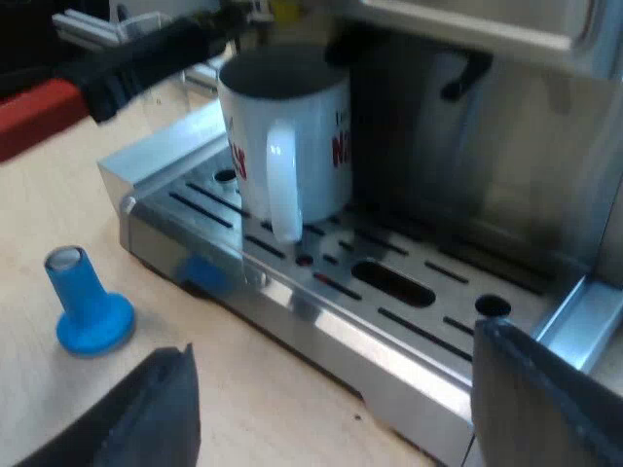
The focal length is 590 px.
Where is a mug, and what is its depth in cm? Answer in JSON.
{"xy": [292, 135], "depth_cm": 33.2}
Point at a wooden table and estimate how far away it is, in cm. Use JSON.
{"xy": [58, 389], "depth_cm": 37.8}
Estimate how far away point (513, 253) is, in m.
0.360
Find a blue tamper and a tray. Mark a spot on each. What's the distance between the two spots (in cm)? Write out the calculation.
Blue tamper: pixel (86, 302), depth ≈ 38.1 cm
Tray: pixel (389, 292), depth ≈ 35.8 cm
Gap across the image ≈ 19.1 cm
Depth gap = 38.1 - 35.8 = 2.3 cm
Straight-line distance = √(gap across the image² + depth gap²) = √(19.1² + 2.3²) = 19.2 cm
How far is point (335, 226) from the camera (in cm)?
39.3
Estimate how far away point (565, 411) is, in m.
0.081
